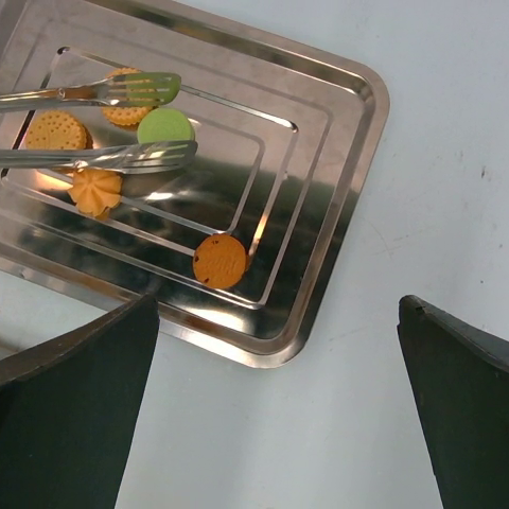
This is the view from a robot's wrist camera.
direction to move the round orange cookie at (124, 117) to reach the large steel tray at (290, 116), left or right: right
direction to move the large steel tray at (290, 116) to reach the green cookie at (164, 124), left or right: left
